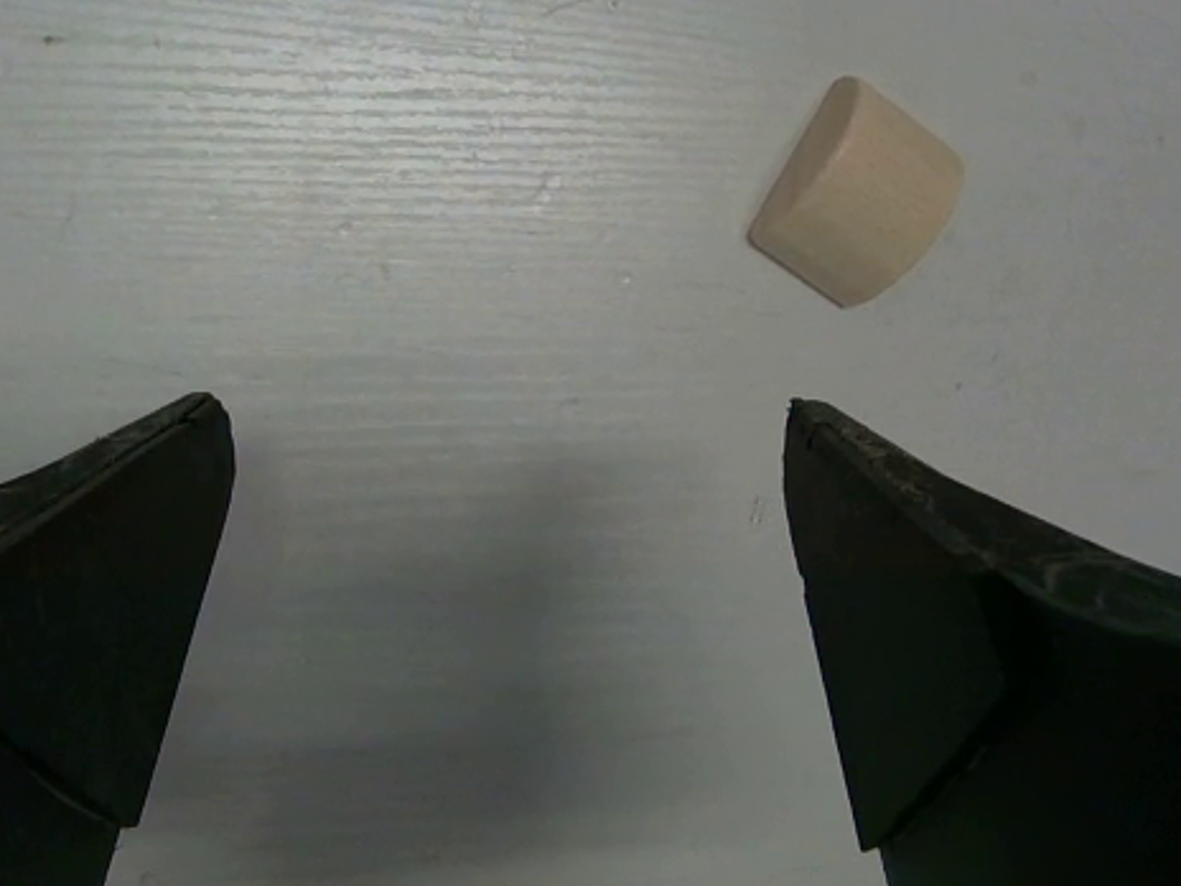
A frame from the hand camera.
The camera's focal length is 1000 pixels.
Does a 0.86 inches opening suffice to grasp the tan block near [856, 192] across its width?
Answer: No
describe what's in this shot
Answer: A light wooden block with a curved side sits on a pale grey-white surface with streaky grain, with two dark gripper fingers open in the foreground.
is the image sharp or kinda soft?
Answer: a bit soft and grainy
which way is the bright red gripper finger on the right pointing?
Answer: The right finger is black, not red, and its tip points up and to the left.
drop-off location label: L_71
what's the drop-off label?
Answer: The drop-off label is L_71.
